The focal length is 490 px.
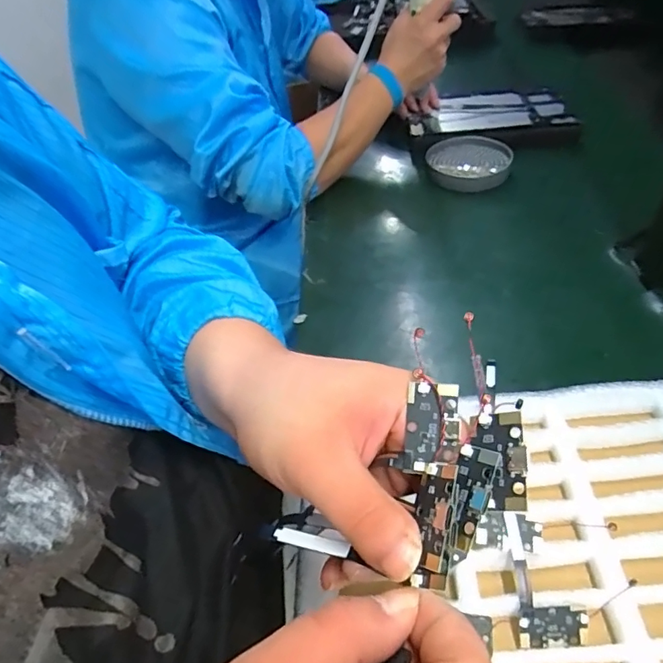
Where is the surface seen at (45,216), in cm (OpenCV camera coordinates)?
(-13.2, -5.3, 23.8)

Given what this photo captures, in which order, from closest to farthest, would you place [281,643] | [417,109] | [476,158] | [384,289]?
[281,643] < [384,289] < [476,158] < [417,109]

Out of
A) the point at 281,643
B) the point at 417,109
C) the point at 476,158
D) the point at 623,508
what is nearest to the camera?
the point at 281,643

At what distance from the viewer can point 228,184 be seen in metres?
0.62

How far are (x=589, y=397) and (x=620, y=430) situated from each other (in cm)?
3.2

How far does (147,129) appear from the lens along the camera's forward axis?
2.182ft

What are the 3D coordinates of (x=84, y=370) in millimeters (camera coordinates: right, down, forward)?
(-105, 17, 217)

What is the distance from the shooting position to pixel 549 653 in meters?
0.23

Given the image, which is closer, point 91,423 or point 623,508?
point 91,423

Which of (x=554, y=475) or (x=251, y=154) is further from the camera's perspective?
(x=251, y=154)

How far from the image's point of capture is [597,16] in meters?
1.14

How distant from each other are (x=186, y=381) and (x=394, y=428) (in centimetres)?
14.4

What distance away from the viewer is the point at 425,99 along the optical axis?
794 millimetres

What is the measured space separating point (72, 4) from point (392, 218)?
444mm

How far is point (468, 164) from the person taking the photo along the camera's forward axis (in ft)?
2.27

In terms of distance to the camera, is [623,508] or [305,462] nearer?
[305,462]

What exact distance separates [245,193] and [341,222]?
0.13m

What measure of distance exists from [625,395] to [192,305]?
0.976 ft

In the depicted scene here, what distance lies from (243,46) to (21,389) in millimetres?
583

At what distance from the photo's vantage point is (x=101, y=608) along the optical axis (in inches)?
8.68

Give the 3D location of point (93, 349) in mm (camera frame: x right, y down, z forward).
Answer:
(-100, 8, 213)

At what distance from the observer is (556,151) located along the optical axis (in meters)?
0.74

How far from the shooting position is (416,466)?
0.19m
